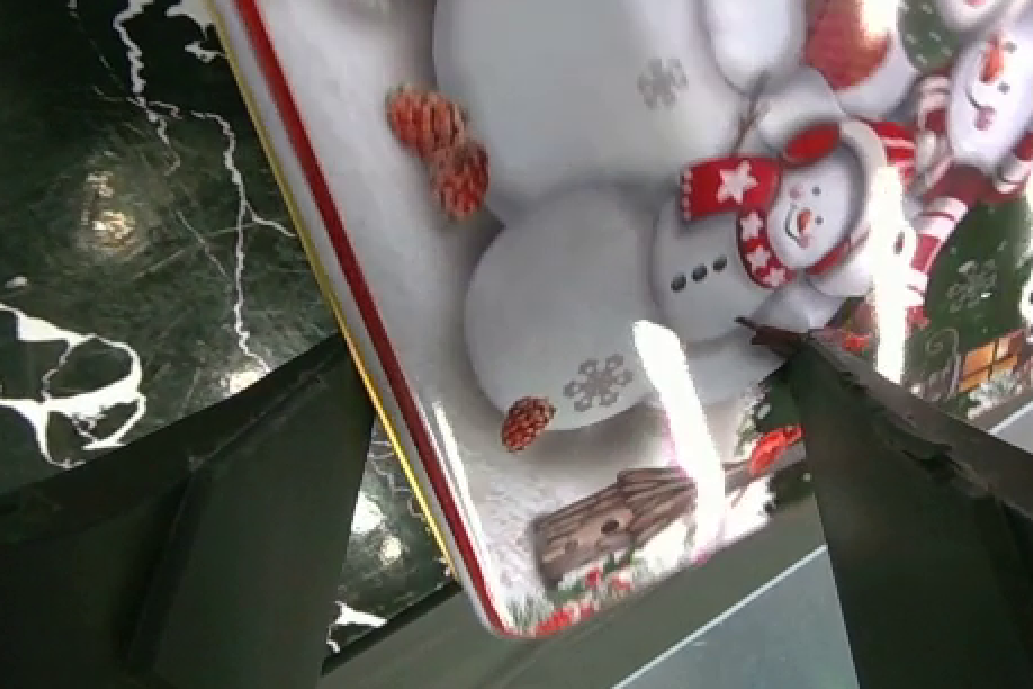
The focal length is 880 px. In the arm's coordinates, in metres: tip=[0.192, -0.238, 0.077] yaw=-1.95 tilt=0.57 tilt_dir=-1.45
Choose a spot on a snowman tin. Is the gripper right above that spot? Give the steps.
Snowman tin: at (671, 28)
Where the gripper would land: (590, 351)
Offset right in the picture ≈ 0.004 m
Offset up in the picture ≈ 0.061 m
Picture right, in the arm's axes = (cos(yaw), sin(yaw)) = (cos(-1.95), sin(-1.95)) = (-0.370, -0.929)
Picture up, in the arm's axes = (-sin(yaw), cos(yaw)) = (0.929, -0.370)
Move = offset right × picture right + offset up × picture up = 0.004 × (-0.370, -0.929) + 0.061 × (0.929, -0.370) = (0.055, -0.026) m
Goal = tip + move = (0.192, -0.238) + (0.055, -0.026) = (0.247, -0.264) m
Distance to move = √(0.055² + (-0.026)²) = 0.061 m
Lined up (within 0.02 m)? 0.061 ≥ 0.02, so no
